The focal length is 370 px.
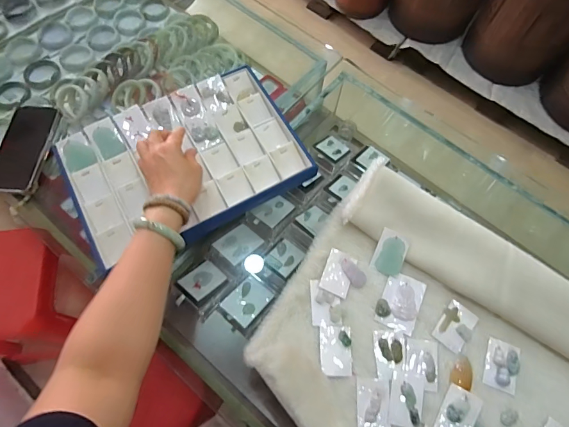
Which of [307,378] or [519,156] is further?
[519,156]

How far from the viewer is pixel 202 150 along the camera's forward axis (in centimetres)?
60.4

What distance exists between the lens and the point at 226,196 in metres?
0.56

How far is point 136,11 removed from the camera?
0.88 metres

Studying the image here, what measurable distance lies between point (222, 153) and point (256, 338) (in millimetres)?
293

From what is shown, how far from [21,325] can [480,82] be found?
1919mm

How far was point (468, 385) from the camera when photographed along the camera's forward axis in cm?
49.6

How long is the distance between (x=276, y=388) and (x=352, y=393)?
0.10 meters

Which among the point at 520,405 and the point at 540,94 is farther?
the point at 540,94

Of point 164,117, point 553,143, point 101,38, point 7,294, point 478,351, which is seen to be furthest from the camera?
point 553,143

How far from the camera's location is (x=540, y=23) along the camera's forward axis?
4.456 feet

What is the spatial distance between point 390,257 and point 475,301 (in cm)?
13.1

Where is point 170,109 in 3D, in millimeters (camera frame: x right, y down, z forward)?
(-189, -173, 608)

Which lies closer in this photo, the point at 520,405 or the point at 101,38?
the point at 520,405

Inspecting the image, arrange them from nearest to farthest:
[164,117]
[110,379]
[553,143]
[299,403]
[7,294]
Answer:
1. [110,379]
2. [299,403]
3. [164,117]
4. [7,294]
5. [553,143]

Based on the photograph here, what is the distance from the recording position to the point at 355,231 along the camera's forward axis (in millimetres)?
560

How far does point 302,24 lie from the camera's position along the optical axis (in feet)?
6.22

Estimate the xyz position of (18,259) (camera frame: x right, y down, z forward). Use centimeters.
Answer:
(-73.3, 12.8, 101.2)

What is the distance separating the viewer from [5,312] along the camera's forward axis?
0.99m

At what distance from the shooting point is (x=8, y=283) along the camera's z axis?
1000 mm

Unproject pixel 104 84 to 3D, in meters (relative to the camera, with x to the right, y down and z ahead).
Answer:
(-0.356, -0.255, 0.726)

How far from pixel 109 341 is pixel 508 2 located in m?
1.71

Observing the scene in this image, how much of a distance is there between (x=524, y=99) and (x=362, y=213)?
1.48 metres
